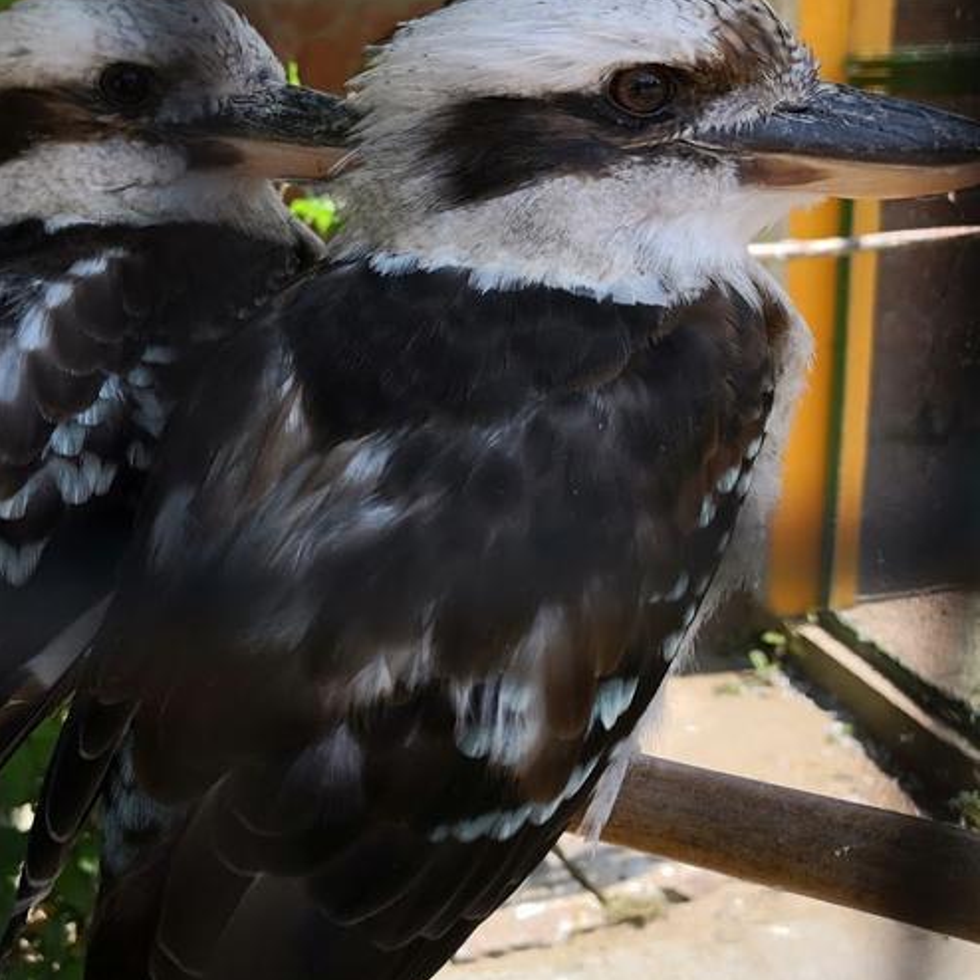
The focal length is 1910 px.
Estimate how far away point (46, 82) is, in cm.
42.5
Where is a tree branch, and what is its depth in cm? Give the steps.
Location: (802, 844)
Edges: (619, 796), (977, 891)
Apparent span = √((977 - 619)² + (891 - 796)²) = 370 px
True span ≈ 7.5 cm
Depth = focal length × true span / apparent span = 1910 × 7.5 / 370 = 38.7 cm
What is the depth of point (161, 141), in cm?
41.0
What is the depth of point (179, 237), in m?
0.401
